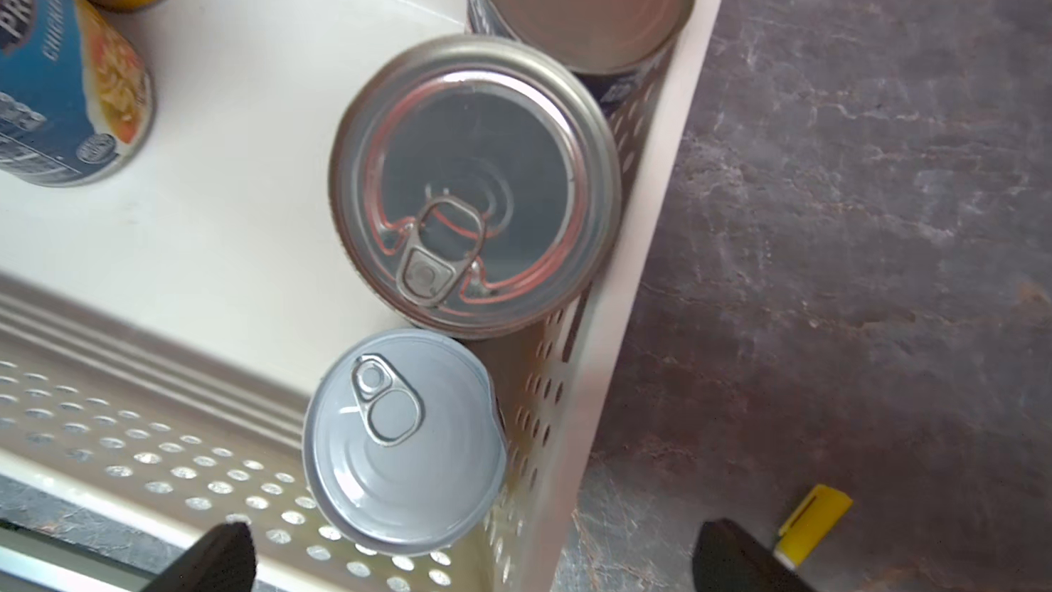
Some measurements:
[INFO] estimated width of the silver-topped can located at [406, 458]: 7.3 centimeters
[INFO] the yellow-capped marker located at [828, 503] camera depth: 23.4 centimeters
